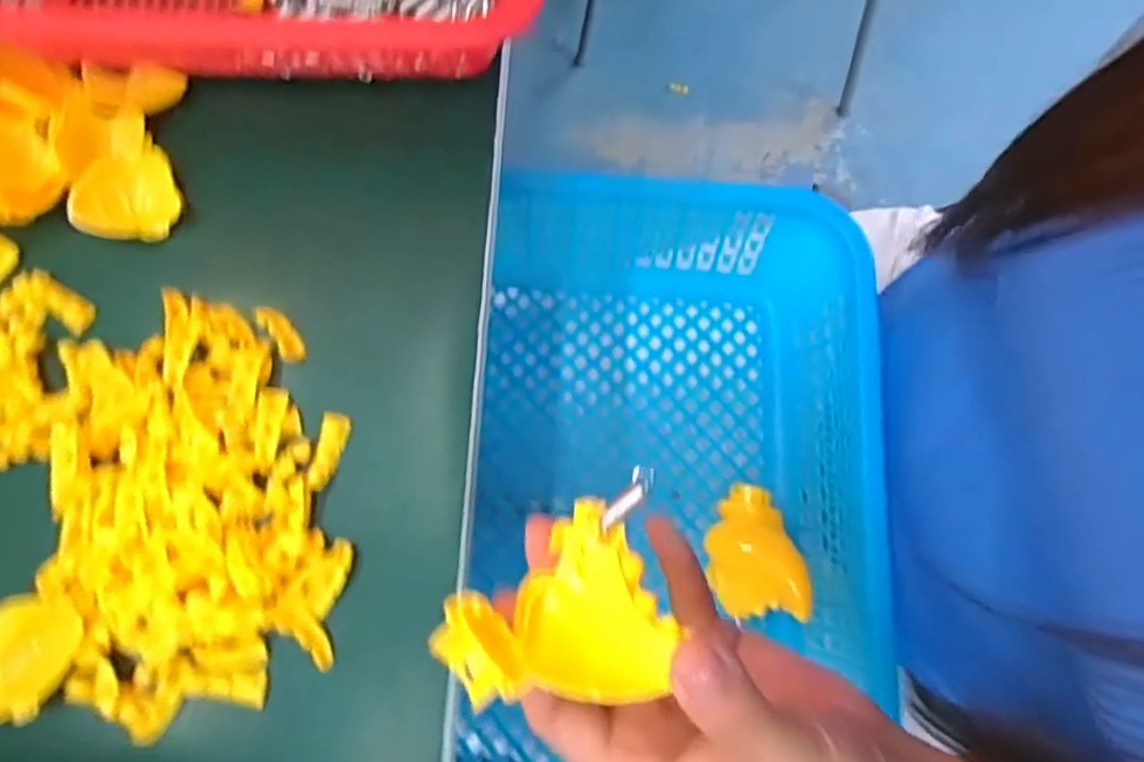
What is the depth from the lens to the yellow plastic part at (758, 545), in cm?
38.1
